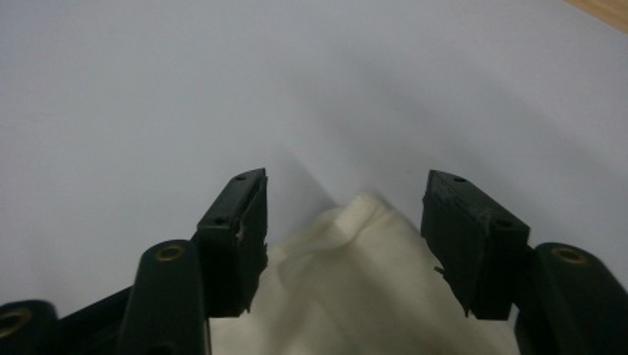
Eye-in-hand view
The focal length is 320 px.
Could you work out the distance between point (x=576, y=142) and point (x=71, y=92)? Answer in inches. Use a full sentence.

A straight line from point (x=576, y=142) to point (x=71, y=92) would be 9.1 inches long.

For this image, determine the depth of point (x=71, y=92). Answer in inches. Tell me briefly.

The camera's distance to point (x=71, y=92) comes out to 6.5 inches.

Give the depth of point (x=351, y=49) relative to the camera. Answer in inches. Tell me briefly.

Point (x=351, y=49) has a depth from the camera of 6.0 inches.

I want to know how far point (x=471, y=181) is from point (x=351, y=49). Answer in inches. Use a full sentence.

A straight line from point (x=471, y=181) to point (x=351, y=49) would be 3.2 inches long.

Point (x=51, y=235) — depth? Answer in inches. Use a full sentence.

Relative to the camera, point (x=51, y=235) sits at a depth of 5.3 inches.

